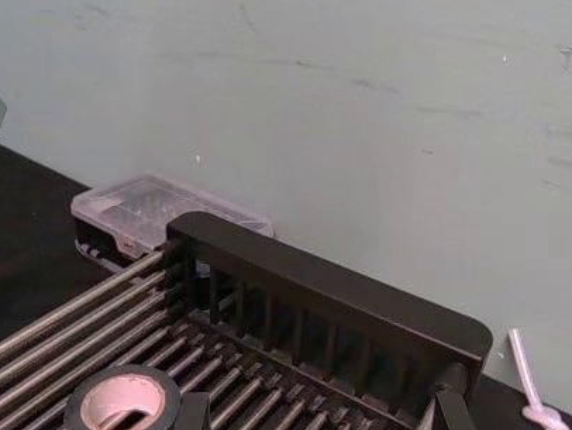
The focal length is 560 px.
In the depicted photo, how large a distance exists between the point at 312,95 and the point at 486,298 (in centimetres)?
18.7

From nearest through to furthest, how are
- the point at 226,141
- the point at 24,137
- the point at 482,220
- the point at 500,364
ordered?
the point at 482,220, the point at 500,364, the point at 226,141, the point at 24,137

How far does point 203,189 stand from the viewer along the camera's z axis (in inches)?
19.97

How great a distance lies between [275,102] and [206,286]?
147mm

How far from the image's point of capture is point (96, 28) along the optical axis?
522mm

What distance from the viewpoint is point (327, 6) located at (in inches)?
14.62

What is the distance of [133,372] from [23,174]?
0.405m

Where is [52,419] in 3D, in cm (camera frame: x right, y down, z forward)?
(-13.3, 11.7, 31.3)

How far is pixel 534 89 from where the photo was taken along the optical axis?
12.20 inches

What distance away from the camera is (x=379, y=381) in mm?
326

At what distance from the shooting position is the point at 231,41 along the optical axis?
0.429 m

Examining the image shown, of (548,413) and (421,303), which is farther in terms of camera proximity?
(548,413)

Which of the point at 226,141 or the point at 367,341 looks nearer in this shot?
the point at 367,341

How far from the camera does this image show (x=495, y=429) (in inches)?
13.29

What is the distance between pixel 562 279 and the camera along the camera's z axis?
1.101ft

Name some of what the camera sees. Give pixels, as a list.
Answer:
- white zip tie (537, 405)

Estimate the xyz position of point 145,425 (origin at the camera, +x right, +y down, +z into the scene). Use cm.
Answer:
(-7.2, 10.9, 28.3)

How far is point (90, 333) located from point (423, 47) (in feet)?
0.872
